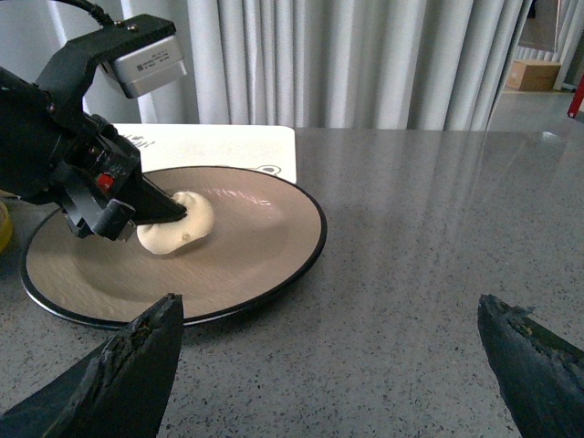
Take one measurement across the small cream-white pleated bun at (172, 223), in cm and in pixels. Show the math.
True size ≈ 6.2 cm
Opposite edges: (139, 240), (210, 204)
Size in the image = √((210 − 139)² + (240 − 204)²) = 80 px
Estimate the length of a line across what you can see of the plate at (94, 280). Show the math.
True size ≈ 20.9 cm
Opposite edges: (24, 252), (324, 241)
Size in the image = √((324 − 24)² + (252 − 241)²) = 300 px
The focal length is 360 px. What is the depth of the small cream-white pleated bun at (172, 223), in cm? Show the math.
Distance from the camera = focal length × true size / size in the image = 360 × 6.2 / 80 = 27.9 cm
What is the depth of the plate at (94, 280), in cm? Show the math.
Distance from the camera = focal length × true size / size in the image = 360 × 20.9 / 300 = 25.1 cm
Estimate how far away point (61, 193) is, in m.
0.234
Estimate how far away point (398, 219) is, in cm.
40.1
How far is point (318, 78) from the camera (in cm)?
67.9
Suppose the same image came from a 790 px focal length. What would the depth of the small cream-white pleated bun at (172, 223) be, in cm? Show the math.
Distance from the camera = focal length × true size / size in the image = 790 × 6.2 / 80 = 61.2 cm
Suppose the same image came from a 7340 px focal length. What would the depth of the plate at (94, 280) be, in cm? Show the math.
Distance from the camera = focal length × true size / size in the image = 7340 × 20.9 / 300 = 511.4 cm
